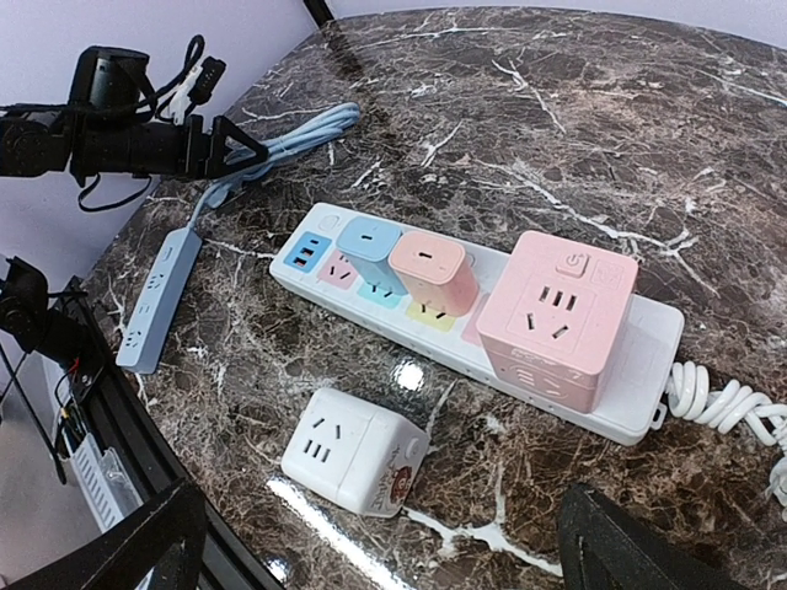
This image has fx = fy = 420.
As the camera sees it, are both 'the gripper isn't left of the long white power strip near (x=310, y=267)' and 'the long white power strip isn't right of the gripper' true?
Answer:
Yes
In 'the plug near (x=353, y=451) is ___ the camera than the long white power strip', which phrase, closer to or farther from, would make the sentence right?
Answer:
Closer to
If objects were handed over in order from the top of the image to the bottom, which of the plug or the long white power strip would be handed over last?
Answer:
The plug
